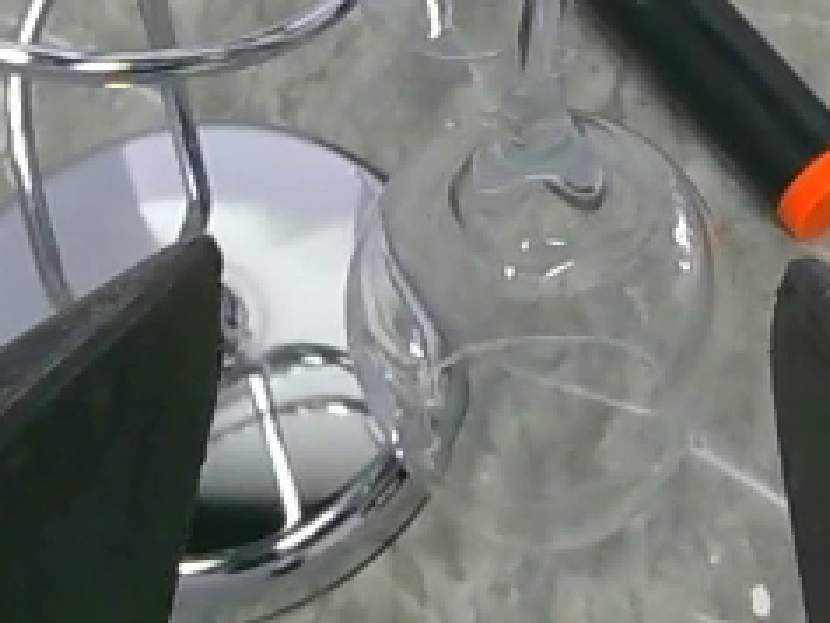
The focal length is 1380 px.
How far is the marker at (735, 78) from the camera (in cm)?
42.2
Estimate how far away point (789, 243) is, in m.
0.412
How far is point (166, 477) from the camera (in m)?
0.130
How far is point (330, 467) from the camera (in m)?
0.358
